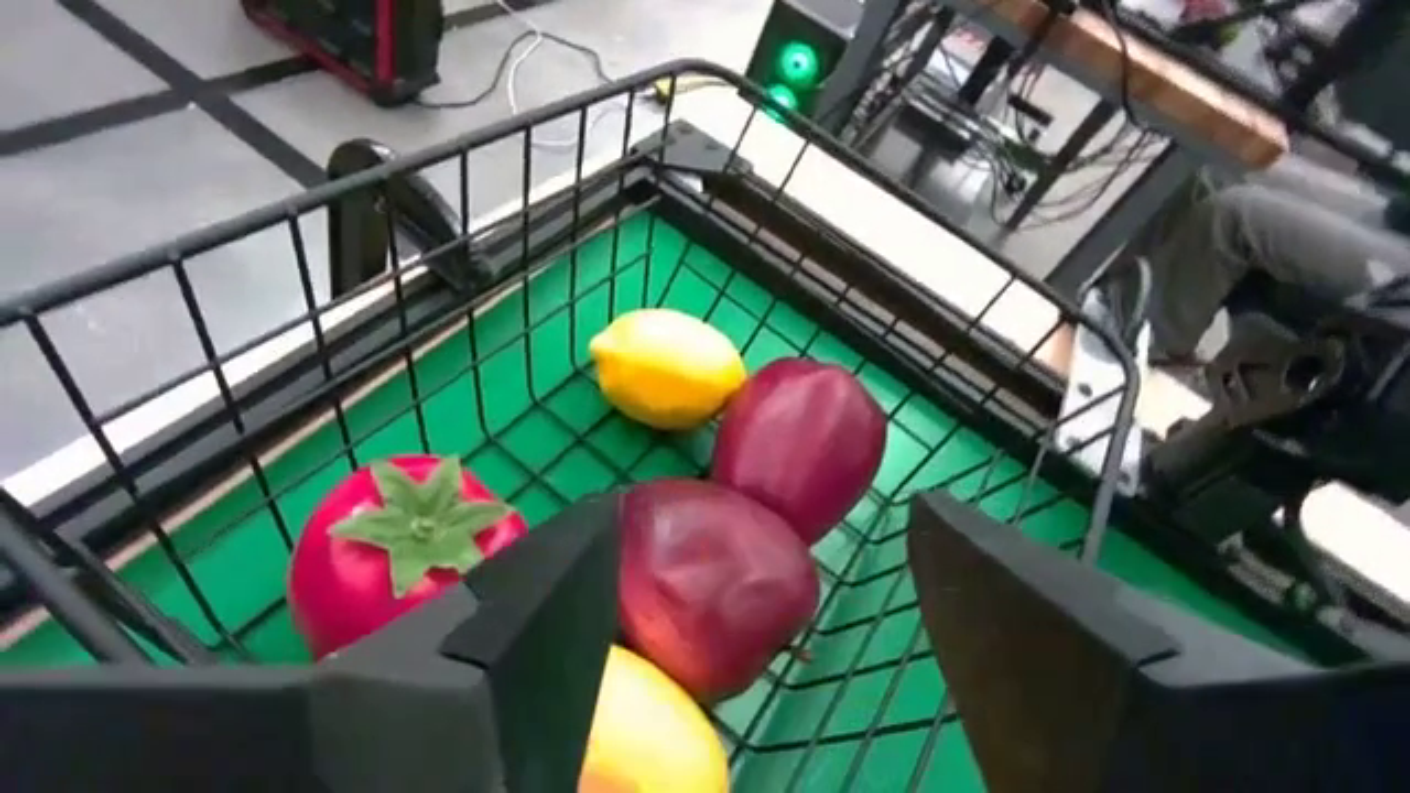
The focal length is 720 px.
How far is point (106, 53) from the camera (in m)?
1.56
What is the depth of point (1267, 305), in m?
1.48
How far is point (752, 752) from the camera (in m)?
0.25
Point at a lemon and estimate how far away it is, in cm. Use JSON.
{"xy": [668, 366], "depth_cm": 30.0}
